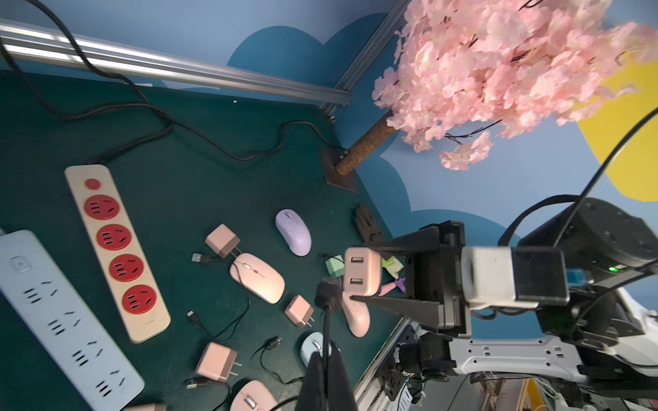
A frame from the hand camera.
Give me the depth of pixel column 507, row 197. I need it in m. about 0.627 m
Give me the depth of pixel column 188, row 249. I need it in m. about 0.391 m
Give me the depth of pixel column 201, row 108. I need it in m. about 0.514 m
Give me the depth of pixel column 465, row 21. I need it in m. about 0.333 m
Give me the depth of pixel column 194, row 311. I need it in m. about 0.365 m
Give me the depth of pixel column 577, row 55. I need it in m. about 0.364 m
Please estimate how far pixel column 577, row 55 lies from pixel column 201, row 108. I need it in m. about 0.692 m
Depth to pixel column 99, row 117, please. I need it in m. about 0.386 m
